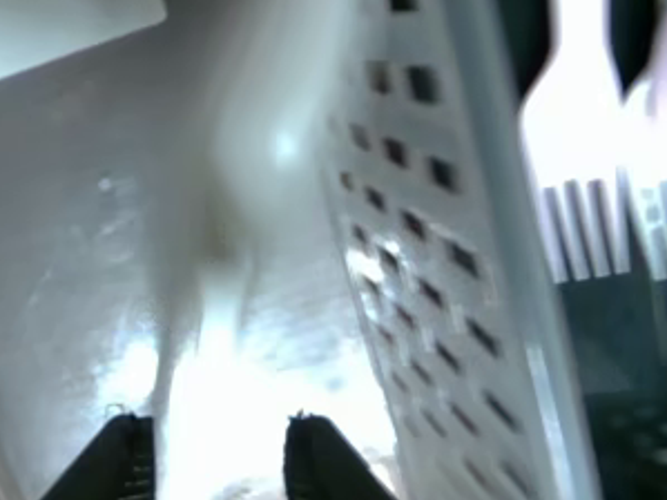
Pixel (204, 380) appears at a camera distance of 0.19 meters.
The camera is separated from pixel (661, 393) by 0.22 meters.
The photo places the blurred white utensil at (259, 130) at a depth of 0.17 meters.
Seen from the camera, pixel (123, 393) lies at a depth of 0.19 meters.
